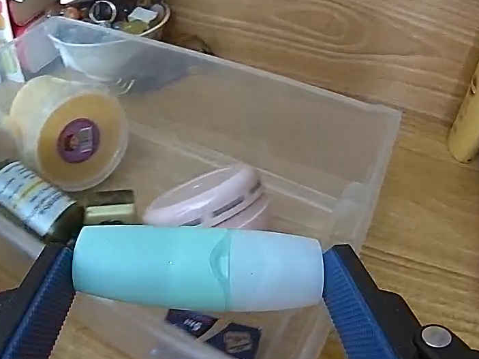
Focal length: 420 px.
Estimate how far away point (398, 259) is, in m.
0.22
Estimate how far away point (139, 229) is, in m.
0.12
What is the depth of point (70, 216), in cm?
19.8
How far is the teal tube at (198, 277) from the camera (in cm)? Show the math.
Physical span ≈ 2.3 cm
Edges: (197, 311), (201, 228)
Span in pixels = √((201 − 197)² + (311 − 228)²) = 83 px
Depth = focal length × physical span ÷ span in pixels = 420 × 2.3 ÷ 83 = 11.6 cm
